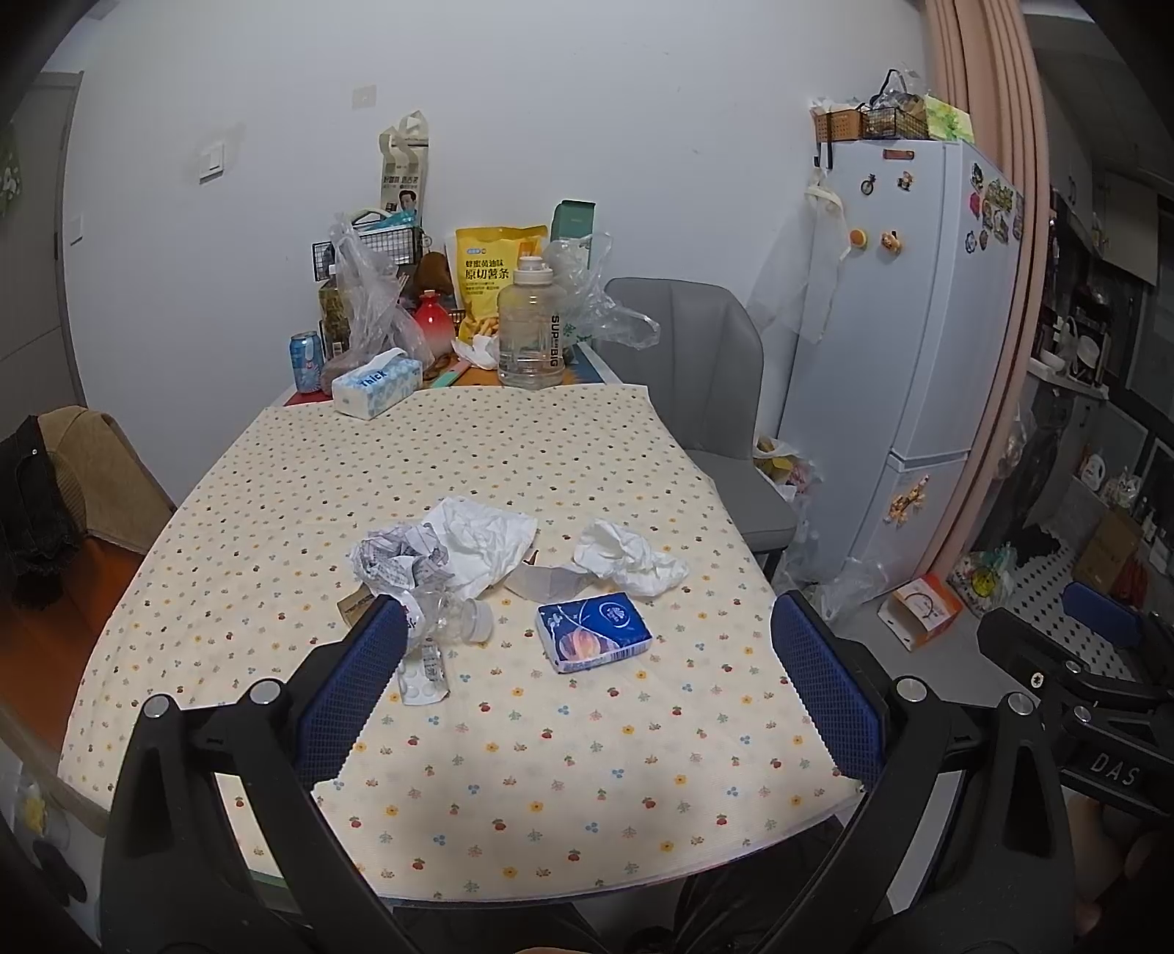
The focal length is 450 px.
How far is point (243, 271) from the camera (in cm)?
90.0
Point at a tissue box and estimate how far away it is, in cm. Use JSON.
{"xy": [585, 634], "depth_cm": 31.8}
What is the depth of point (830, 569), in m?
1.25
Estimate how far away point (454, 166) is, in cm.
92.2
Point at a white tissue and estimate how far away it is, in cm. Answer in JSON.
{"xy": [617, 555], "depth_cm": 38.4}
